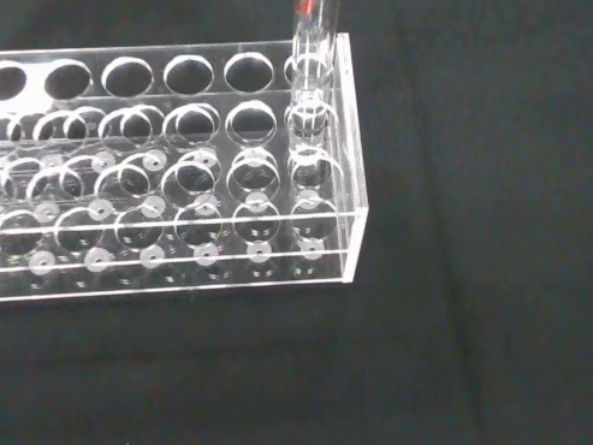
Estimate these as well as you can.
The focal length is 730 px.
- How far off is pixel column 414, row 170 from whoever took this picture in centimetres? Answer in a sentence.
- The depth is 35.5 cm.
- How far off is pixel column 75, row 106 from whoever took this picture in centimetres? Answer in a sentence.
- The depth is 30.0 cm.
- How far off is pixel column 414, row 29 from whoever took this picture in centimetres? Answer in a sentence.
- The depth is 39.1 cm.
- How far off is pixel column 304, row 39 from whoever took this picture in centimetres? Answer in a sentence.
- The depth is 27.4 cm.
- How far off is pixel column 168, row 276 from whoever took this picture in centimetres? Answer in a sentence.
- The depth is 32.5 cm.
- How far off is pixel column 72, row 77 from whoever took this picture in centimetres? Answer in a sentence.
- The depth is 31.2 cm.
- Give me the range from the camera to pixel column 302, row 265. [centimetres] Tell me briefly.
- Approximately 32.6 cm.
